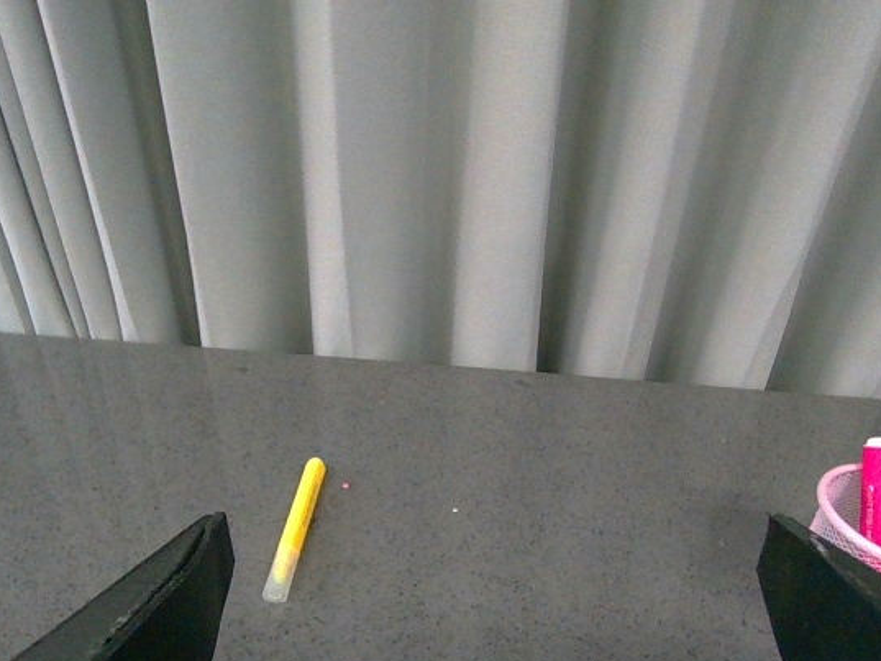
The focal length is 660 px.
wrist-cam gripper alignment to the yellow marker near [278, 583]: left 4.1 inches / down 9.2 inches
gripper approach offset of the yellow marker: 8.7 inches
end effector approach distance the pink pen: 9.2 inches
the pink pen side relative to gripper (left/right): right
